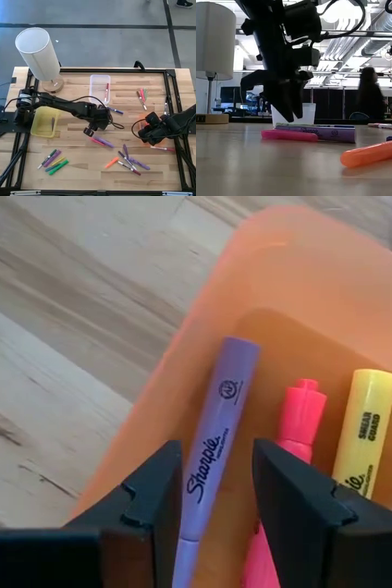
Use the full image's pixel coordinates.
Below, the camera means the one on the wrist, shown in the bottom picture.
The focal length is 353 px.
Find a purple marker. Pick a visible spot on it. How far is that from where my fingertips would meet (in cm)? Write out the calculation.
Where the fingertips would meet: at (222, 451), depth ≈ 10.9 cm
Purple marker: at (212, 441), depth ≈ 15.5 cm
Forward = object depth - fingertip depth = 15.5 - 10.9 = 4.6 cm
Right of the fingertips ≈ 0.0 cm
Down from the fingertips ≈ 0.4 cm
Distance = √(forward² + right² + down²) = √(4.6² + 0.0² + 0.4²) = 4.6 cm
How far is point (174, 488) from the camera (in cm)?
8.2
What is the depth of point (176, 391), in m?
0.180
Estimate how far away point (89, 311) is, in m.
0.187
